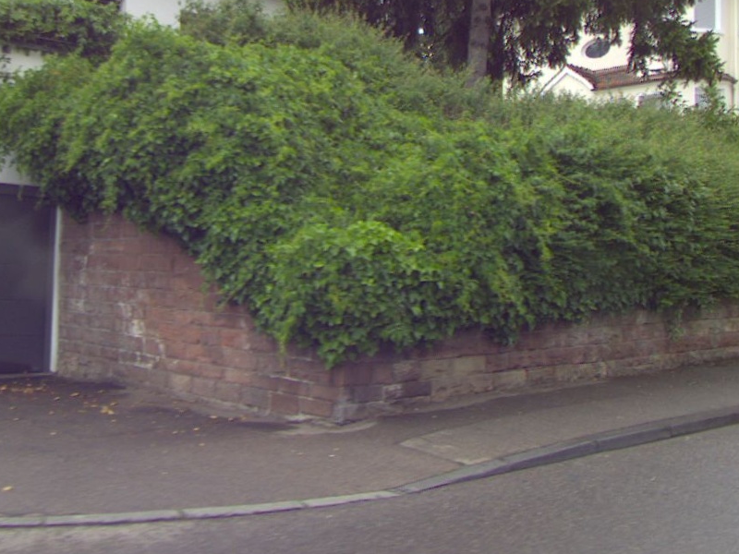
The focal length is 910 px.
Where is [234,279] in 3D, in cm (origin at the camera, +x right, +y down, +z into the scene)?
(-120, 3, 801)

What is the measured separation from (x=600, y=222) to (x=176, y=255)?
414 centimetres

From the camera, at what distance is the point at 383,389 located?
26.1ft

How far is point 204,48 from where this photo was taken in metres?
8.85

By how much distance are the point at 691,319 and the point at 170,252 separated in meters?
6.12

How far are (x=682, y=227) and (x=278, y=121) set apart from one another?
15.3 ft

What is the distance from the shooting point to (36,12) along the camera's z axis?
36.9 ft

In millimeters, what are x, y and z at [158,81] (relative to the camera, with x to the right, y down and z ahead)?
(-2070, -1853, 8697)

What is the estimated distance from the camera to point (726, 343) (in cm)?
1208

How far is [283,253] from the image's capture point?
7592 millimetres

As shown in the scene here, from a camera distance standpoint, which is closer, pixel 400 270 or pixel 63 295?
pixel 400 270

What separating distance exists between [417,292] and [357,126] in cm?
220

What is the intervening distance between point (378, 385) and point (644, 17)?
911cm

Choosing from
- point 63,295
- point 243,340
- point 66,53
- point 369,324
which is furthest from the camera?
point 63,295

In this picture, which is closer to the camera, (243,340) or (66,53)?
(243,340)

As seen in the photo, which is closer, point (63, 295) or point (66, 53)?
point (66, 53)

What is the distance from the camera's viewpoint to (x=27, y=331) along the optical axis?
1134 cm

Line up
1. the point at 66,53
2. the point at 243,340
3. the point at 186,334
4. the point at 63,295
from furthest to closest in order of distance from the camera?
the point at 63,295 > the point at 66,53 > the point at 186,334 > the point at 243,340

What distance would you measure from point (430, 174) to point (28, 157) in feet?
16.2

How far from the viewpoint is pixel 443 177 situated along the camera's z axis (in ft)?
27.1

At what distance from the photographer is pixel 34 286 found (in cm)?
1145

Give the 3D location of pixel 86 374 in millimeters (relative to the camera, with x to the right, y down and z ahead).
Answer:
(-3425, 1151, 10689)

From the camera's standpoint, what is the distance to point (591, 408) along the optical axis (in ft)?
27.1
